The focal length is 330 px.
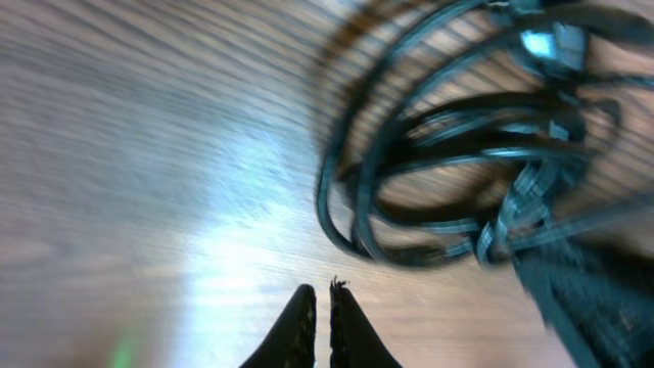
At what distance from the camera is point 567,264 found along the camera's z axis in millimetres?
158

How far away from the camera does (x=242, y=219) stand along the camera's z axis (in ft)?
0.491

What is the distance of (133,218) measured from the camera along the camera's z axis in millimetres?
142

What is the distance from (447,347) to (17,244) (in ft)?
0.930

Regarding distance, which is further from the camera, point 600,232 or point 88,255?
point 600,232

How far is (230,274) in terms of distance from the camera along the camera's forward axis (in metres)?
0.174

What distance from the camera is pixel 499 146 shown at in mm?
127

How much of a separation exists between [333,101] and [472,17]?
0.052 m

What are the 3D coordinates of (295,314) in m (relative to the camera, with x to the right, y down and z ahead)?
(-0.007, 0.029, 0.073)

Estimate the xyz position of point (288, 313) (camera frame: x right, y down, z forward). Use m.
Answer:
(-0.009, 0.029, 0.074)

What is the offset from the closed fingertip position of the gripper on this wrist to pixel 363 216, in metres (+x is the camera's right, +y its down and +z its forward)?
(0.017, -0.020, 0.053)

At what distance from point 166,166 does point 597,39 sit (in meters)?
0.162

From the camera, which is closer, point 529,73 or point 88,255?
point 529,73

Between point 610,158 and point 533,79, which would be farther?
point 610,158

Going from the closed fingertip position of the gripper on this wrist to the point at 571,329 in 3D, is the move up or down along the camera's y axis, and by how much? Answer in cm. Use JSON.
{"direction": "down", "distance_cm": 3.1}

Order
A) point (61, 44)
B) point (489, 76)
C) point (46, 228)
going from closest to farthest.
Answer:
point (61, 44) → point (489, 76) → point (46, 228)

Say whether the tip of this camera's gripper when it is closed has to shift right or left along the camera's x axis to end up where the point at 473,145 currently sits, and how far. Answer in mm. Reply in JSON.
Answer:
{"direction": "right", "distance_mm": 57}

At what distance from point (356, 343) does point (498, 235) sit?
13.6 cm

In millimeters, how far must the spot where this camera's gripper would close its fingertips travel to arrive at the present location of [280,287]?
98

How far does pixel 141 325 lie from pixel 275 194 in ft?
0.427

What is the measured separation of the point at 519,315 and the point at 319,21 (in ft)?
0.839

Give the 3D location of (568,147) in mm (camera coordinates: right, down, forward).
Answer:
(98, -15, 134)

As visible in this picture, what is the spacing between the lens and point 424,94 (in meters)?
0.120

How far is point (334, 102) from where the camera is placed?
0.119 metres

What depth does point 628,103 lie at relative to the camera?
0.440 feet

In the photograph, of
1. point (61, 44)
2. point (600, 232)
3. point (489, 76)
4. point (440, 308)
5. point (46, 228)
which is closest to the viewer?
point (61, 44)

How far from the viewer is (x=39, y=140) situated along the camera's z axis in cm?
11.5
